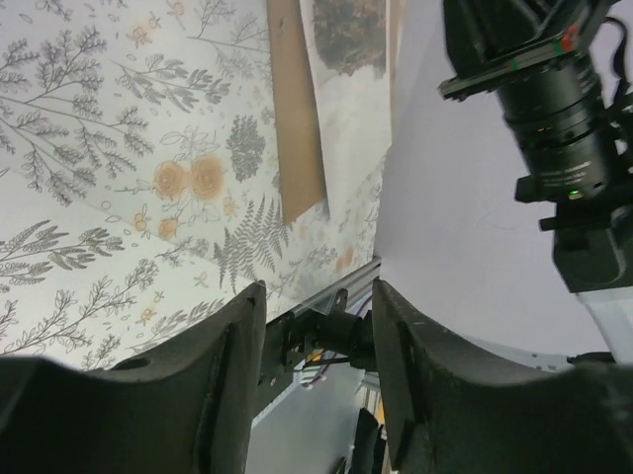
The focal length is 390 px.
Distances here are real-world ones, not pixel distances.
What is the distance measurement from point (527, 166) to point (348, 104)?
0.33 metres

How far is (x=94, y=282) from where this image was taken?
0.26 m

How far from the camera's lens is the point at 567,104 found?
0.778ft

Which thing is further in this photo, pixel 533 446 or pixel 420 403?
pixel 420 403

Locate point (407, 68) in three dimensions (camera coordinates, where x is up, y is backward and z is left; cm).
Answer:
(33.8, -76.7, -17.0)

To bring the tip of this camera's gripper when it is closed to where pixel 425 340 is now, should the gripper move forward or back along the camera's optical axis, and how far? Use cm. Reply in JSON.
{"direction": "back", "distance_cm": 6.3}

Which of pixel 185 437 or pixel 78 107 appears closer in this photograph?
pixel 185 437

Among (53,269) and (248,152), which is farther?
(248,152)

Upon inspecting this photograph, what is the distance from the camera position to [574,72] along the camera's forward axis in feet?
0.75

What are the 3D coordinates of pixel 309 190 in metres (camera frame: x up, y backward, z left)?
(0.062, -0.503, 0.017)

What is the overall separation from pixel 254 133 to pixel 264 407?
0.34m

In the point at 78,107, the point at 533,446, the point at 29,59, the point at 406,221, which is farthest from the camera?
the point at 406,221

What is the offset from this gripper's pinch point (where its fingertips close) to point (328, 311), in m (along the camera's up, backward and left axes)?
(-0.094, -0.452, -0.012)

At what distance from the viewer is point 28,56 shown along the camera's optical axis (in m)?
0.20

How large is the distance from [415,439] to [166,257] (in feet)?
0.90

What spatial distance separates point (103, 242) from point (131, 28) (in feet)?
0.46

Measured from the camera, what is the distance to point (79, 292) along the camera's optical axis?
0.824ft

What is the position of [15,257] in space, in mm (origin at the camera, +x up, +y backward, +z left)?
(-11, -213, 171)

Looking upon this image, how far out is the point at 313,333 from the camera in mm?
568

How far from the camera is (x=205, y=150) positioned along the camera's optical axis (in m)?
0.33

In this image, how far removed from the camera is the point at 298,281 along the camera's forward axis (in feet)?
1.74

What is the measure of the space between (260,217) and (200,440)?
0.36m

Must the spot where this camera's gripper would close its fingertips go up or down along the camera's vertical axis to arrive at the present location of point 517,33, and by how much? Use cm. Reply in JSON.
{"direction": "up", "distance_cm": 12.8}

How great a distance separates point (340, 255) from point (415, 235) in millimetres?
246

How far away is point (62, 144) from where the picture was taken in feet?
0.74

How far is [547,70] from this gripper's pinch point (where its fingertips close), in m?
0.18

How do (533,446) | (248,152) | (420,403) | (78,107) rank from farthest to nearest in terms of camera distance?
(248,152), (78,107), (420,403), (533,446)
